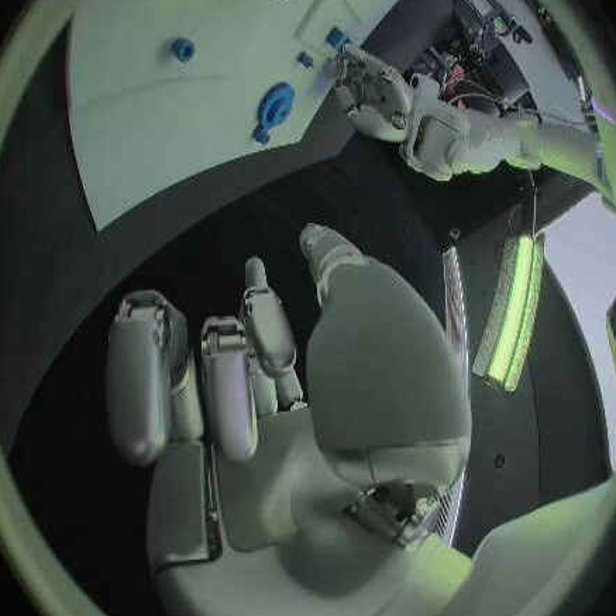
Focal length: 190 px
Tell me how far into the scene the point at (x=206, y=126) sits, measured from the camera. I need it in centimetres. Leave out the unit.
15.1
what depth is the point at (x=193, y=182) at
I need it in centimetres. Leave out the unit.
21.5
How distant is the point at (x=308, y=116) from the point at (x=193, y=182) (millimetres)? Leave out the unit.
244
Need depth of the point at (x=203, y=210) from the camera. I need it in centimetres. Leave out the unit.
28.4
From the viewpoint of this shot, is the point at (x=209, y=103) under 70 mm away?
no
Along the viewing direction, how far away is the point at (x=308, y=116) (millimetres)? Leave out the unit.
297
